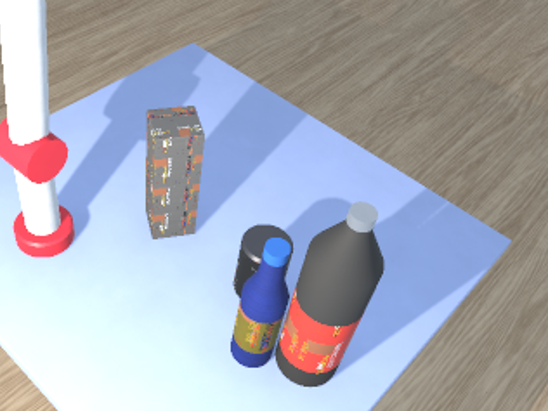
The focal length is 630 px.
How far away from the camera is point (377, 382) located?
894 mm

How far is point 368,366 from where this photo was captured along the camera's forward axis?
2.979 feet

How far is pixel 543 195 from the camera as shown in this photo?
7.232ft

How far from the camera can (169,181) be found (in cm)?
90.8

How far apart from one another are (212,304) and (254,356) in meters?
0.12

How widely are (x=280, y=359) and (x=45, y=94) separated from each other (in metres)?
0.47

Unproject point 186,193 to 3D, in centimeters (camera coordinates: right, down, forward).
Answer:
(-13.3, -1.8, 93.9)

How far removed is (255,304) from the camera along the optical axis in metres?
0.77

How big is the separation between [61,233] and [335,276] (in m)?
0.46

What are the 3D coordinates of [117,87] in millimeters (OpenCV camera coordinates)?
(-318, -238, 1244)

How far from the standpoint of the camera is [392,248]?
3.500 ft

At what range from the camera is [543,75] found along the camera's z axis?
271.4cm

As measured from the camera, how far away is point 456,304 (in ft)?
3.31

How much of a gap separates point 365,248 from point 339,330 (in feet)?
0.42

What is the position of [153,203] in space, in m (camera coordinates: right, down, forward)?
(-0.182, -0.002, 0.934)

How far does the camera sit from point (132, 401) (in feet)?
2.66
